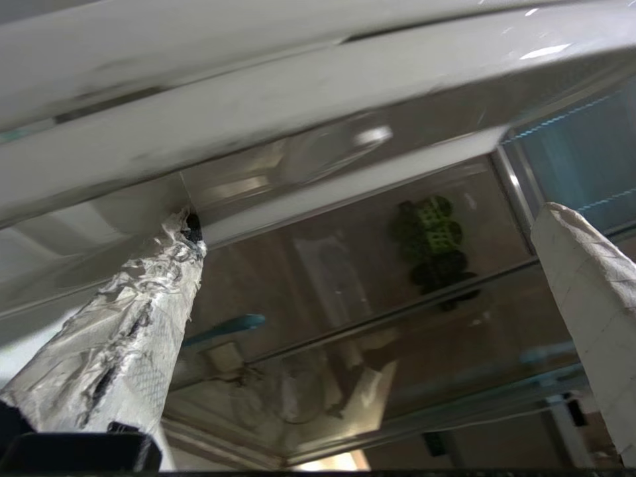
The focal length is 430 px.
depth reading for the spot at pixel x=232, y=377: 82.0cm
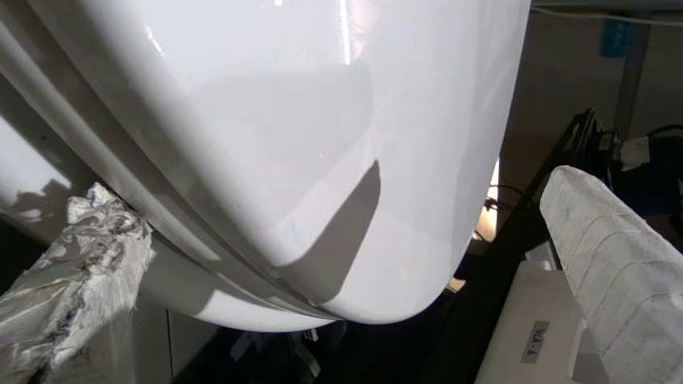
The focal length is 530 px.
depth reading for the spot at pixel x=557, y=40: 124.7cm
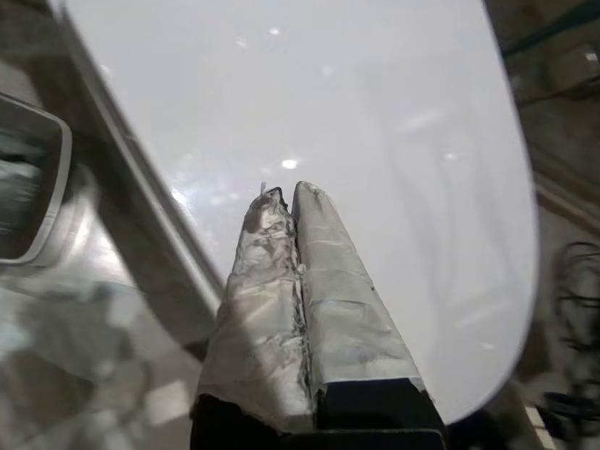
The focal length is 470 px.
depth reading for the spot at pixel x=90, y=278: 73.1cm
